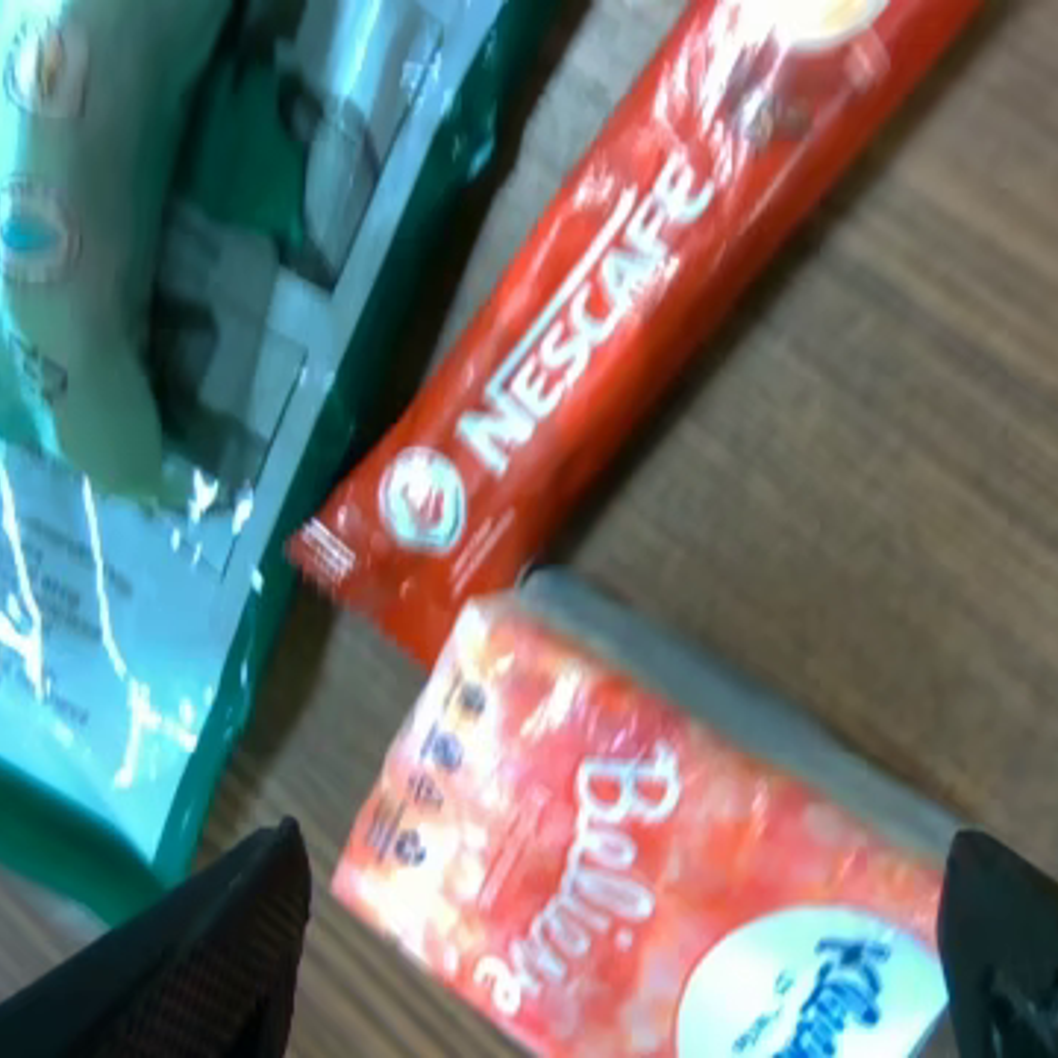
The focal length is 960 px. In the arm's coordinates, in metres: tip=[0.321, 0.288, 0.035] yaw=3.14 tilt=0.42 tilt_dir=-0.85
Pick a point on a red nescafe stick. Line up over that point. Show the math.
Red nescafe stick: at (633, 295)
Where the gripper would land: (666, 804)
Gap right in the image ≈ -0.009 m
Gap up in the image ≈ 0.061 m
Image right, in the arm's axes = (cos(yaw), sin(yaw)) = (cos(3.14), sin(3.14)) = (-1.000, 0.002)
Image up, in the arm's axes = (-sin(yaw), cos(yaw)) = (-0.002, -1.000)
Move = gap right * image right + gap up * image up = -0.009 * (-1.000, 0.002) + 0.061 * (-0.002, -1.000) = (0.009, -0.061) m
New position = tip + move = (0.321, 0.288) + (0.009, -0.061) = (0.330, 0.227) m
Length of the move = sqrt(0.009^2 + (-0.061)^2) = 0.062 m
Lined up before moving (within 0.02 m)? 0.062 >= 0.02, so no
